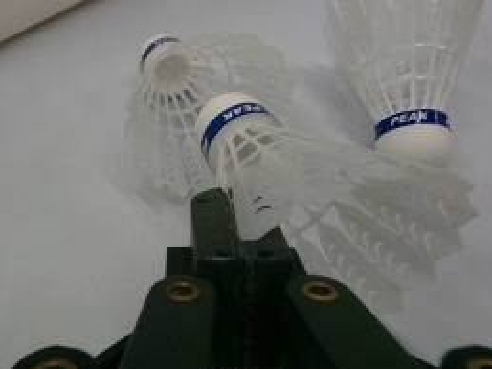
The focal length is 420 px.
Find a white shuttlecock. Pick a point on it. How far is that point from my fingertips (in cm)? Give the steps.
Where the fingertips would meet: at (221, 230), depth ≈ 11.2 cm
White shuttlecock: at (404, 12), depth ≈ 15.1 cm
Ahead = object depth − fingertip depth = 15.1 − 11.2 = 3.9 cm
Right of the fingertips ≈ 7.0 cm
Down from the fingertips ≈ -7.7 cm
Total distance = √(ahead² + right² + down²) = √(3.9² + 7.0² + (-7.7)²) = 11.1 cm
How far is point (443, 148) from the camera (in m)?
0.14
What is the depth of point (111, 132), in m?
0.19
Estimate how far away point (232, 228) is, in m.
0.09
